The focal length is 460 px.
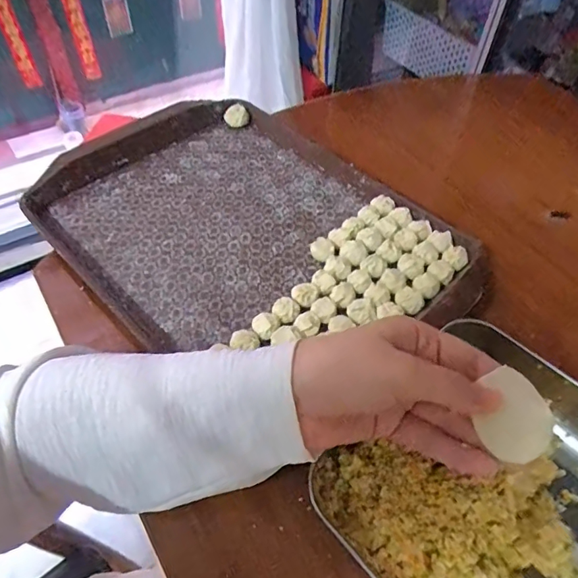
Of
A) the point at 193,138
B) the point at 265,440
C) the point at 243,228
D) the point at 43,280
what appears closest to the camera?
the point at 265,440

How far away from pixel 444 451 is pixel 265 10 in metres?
1.248

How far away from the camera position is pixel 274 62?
130.5cm

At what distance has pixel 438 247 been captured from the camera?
451mm

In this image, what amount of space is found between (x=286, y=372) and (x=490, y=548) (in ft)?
0.514

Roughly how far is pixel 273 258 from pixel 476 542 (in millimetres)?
284

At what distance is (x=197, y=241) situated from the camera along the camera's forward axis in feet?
1.510

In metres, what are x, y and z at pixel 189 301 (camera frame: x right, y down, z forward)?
(-0.089, 0.012, 0.416)

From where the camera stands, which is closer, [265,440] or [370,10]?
[265,440]

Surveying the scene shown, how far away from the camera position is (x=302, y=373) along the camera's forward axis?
241 mm

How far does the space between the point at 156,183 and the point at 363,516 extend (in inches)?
15.51

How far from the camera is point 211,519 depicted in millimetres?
301

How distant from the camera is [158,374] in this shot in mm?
271

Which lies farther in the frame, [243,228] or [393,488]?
[243,228]

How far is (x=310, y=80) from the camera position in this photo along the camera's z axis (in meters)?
1.378

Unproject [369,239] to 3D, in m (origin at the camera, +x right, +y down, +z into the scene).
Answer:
(0.078, -0.048, 0.451)

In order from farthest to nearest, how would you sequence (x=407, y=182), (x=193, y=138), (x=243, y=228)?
(x=407, y=182)
(x=193, y=138)
(x=243, y=228)

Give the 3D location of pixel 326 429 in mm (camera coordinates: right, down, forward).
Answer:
(20, 76, 250)

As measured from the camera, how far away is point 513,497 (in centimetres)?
27.9

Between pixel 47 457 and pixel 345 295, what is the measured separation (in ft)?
0.835

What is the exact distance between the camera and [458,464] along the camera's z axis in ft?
0.856

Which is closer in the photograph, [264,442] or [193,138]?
[264,442]

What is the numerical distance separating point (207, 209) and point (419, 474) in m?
0.330
